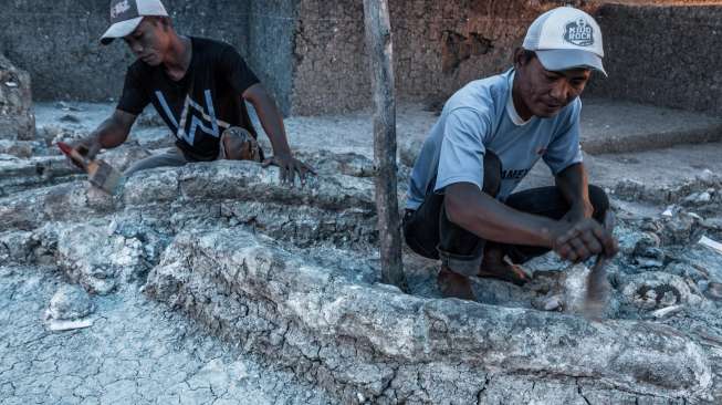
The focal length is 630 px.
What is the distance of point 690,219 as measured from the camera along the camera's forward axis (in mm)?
3621

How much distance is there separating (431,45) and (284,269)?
5.24 m

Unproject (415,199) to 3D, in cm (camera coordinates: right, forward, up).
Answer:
(23, 262, 1)

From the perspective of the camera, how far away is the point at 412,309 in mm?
2012

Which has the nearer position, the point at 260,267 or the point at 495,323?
the point at 495,323

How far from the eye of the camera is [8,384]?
2.12m

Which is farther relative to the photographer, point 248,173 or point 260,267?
point 248,173

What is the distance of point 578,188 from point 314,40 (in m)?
4.39

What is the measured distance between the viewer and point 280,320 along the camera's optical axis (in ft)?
7.38

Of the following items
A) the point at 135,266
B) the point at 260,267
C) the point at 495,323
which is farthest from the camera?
the point at 135,266

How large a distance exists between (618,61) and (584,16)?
6.28 metres

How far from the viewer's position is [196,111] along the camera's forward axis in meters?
3.27

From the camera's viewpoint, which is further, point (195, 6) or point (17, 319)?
point (195, 6)

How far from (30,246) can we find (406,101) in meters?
4.96

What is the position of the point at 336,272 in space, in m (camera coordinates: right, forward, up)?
(-0.10, 2.50, -0.28)

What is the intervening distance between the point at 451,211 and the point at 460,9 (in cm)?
539

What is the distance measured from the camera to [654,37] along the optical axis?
7.28 m

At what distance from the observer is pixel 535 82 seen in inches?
81.3

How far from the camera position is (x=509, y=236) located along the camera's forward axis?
6.46 feet

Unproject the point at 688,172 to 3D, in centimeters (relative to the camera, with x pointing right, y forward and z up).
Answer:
(295, 567, 27)

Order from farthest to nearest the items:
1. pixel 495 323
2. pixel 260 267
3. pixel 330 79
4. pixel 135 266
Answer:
pixel 330 79 → pixel 135 266 → pixel 260 267 → pixel 495 323

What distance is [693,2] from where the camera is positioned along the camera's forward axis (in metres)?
8.60

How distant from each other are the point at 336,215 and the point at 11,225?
1.53 metres
